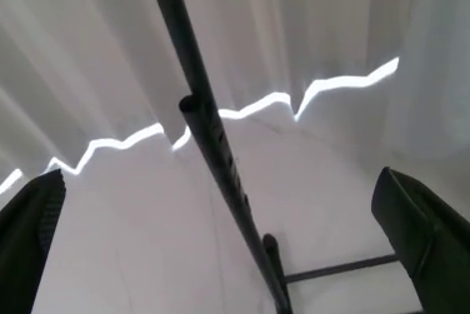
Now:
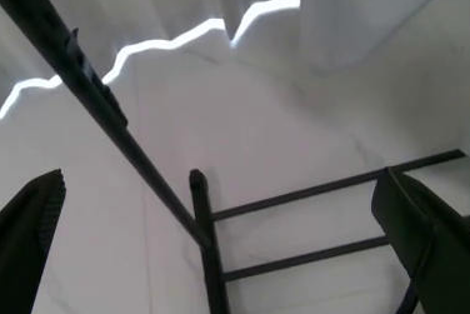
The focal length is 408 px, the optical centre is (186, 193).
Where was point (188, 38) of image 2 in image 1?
[253, 109]
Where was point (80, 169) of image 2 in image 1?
[156, 225]
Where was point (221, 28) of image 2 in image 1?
[285, 101]
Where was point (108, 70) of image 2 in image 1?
[178, 136]
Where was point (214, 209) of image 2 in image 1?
[286, 272]
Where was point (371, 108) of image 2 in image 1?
[428, 185]
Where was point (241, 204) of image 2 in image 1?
[311, 268]
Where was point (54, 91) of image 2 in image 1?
[126, 152]
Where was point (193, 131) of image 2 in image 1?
[262, 197]
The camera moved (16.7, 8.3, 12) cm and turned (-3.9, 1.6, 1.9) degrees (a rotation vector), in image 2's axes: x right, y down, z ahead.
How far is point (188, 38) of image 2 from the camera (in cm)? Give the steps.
In image 1: (253, 109)
Lens distortion: small
With the camera's turn undone = (253, 109) rotated by (3.9, -1.6, -1.9) degrees = (239, 78)
Disparity in x = 239 − 188 = 51 px
Pixels from centre = 239 − 186 = 53 px
Depth = (focal length × move right − pixels from centre × move ahead) ÷ disparity = (408 × 16.7 − 53 × 12) ÷ 51 = (6813.6 − 636) ÷ 51 = 6177.6 ÷ 51 = 121.1 cm
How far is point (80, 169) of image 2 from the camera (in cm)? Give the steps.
In image 1: (156, 225)
Lens distortion: small
With the camera's turn undone = (156, 225) rotated by (3.9, -1.6, -1.9) degrees = (145, 198)
Disparity in x = 145 − 80 = 65 px
Pixels from centre = 145 − 186 = -41 px
Depth = (focal length × move right − pixels from centre × move ahead) ÷ disparity = (408 × 16.7 − (-41) × 12) ÷ 65 = (6813.6 − (-492)) ÷ 65 = 7305.6 ÷ 65 = 112.4 cm
